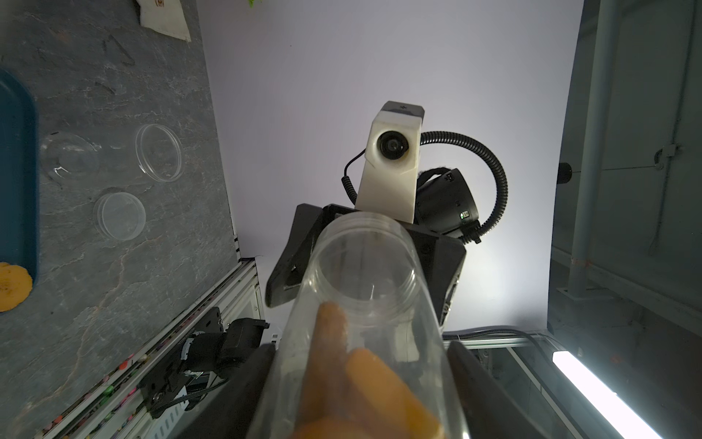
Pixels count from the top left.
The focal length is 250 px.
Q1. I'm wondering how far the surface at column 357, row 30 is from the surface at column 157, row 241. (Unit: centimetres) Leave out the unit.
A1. 60.6

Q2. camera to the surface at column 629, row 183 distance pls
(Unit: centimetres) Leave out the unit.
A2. 196.8

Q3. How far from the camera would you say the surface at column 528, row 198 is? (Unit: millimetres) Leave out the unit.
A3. 693

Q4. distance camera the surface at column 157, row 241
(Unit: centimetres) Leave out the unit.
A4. 40.6

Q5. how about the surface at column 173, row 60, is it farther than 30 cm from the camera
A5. yes

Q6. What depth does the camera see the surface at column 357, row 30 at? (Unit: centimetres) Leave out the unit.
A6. 60.5

